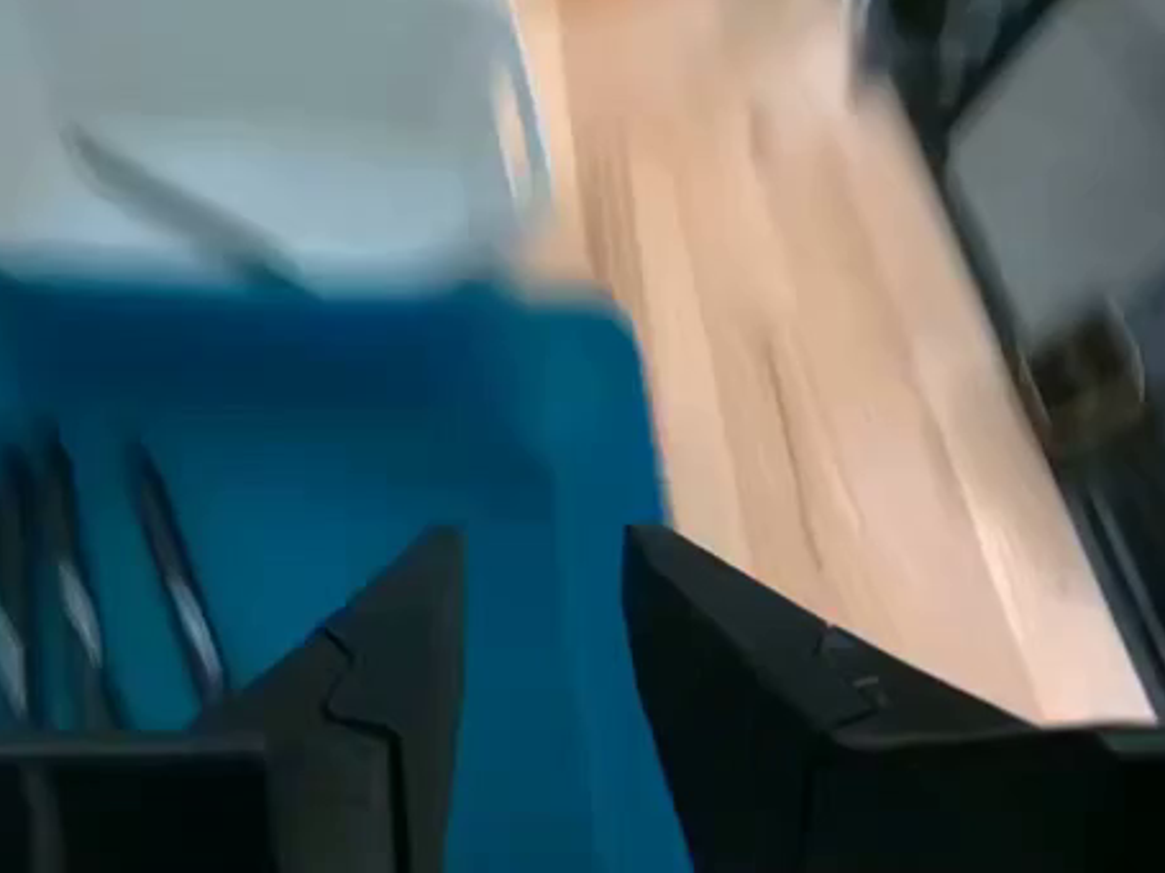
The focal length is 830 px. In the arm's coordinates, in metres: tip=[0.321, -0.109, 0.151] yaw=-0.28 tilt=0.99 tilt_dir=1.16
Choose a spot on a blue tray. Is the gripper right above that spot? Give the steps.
Blue tray: pixel (346, 423)
Where the gripper would land: (407, 815)
Offset right in the image ~ -0.030 m
Offset up in the image ~ 0.118 m
Image right, in the arm's axes = (cos(yaw), sin(yaw)) = (cos(-0.28), sin(-0.28)) = (0.961, -0.276)
Image up, in the arm's axes = (-sin(yaw), cos(yaw)) = (0.276, 0.961)
Move = offset right * image right + offset up * image up = -0.030 * (0.961, -0.276) + 0.118 * (0.276, 0.961) = (0.004, 0.122) m
Target = tip + move = (0.321, -0.109) + (0.004, 0.122) = (0.325, 0.013) m
Distance to move = sqrt(0.004**2 + 0.122**2) = 0.122 m
Lined up (within 0.02 m)? 0.122 >= 0.02, so no
